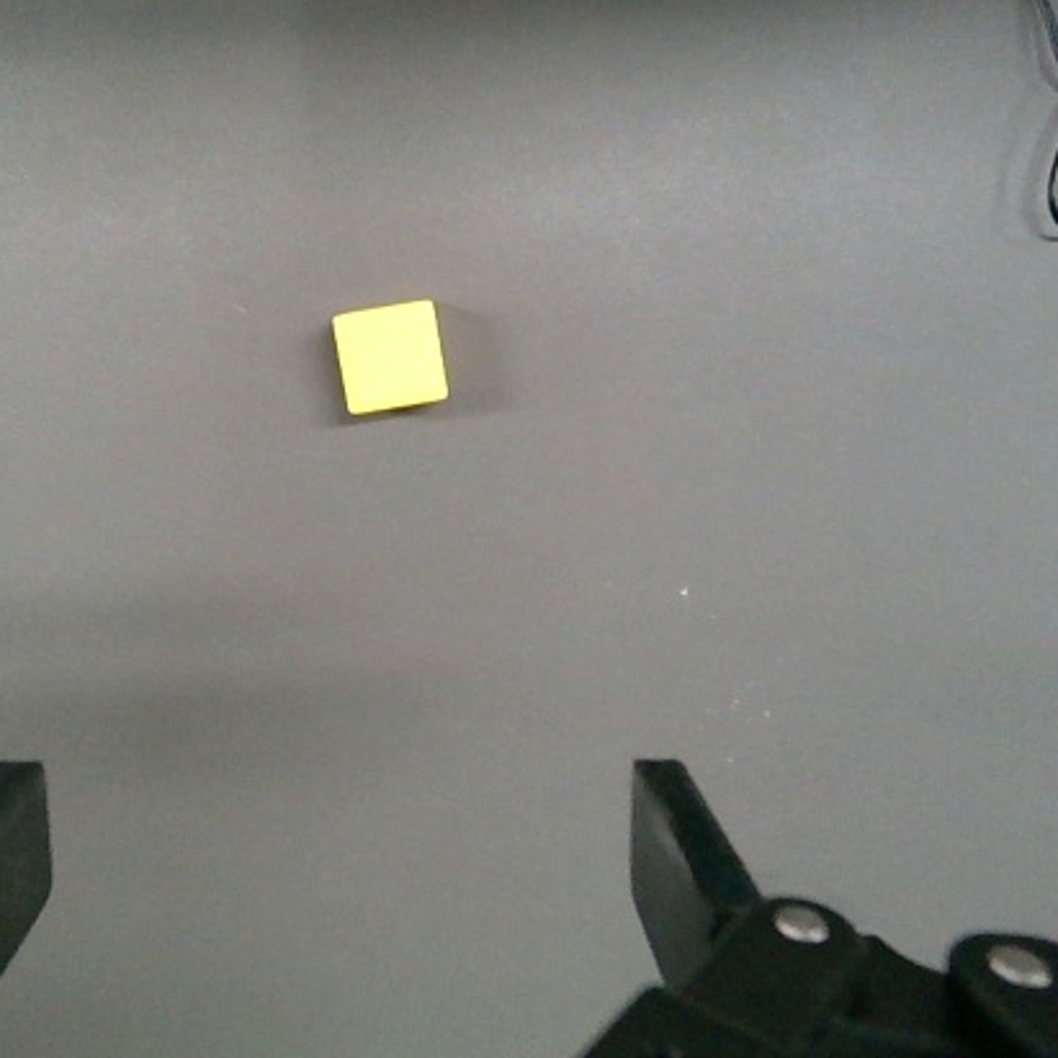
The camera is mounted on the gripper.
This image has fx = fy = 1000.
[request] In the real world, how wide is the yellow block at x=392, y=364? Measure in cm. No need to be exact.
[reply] Approximately 5 centimetres
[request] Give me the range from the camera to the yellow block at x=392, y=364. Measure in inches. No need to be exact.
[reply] Approximately 20 inches
